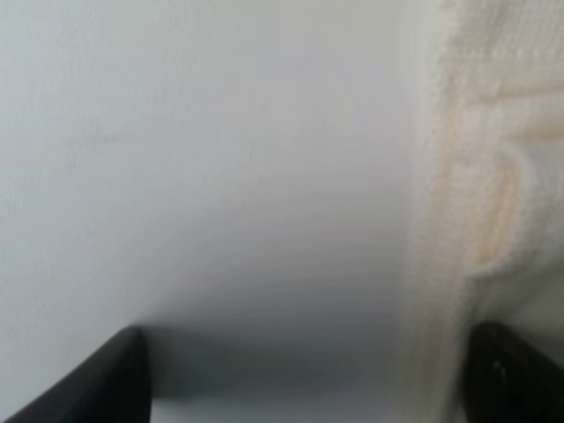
Question: I'd like the distance from the camera to pixel (189,15).
Answer: 0.095 m

Question: What's the distance from my viewpoint to pixel (102,328)?
Answer: 0.115 m

Question: What is the true 3D distance from pixel (349,121) to pixel (60,181)?
Answer: 0.057 m

